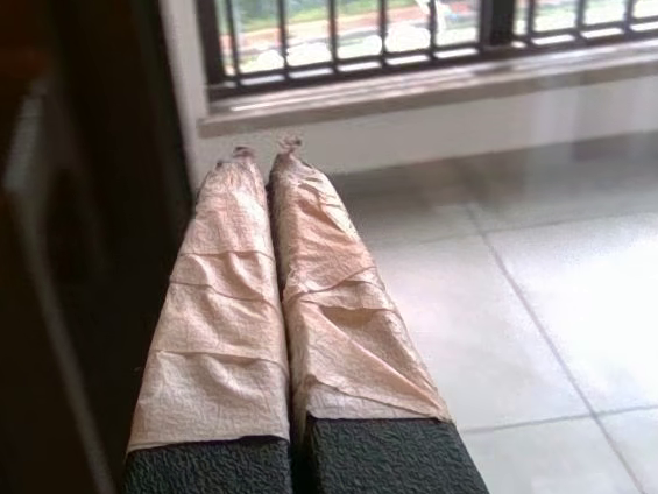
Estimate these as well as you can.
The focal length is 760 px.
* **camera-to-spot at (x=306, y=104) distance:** 2.0 metres
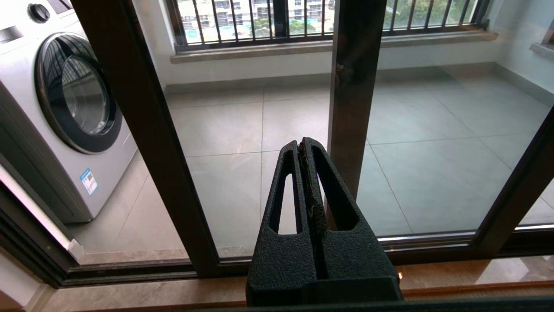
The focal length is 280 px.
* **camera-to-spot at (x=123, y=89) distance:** 0.5 metres
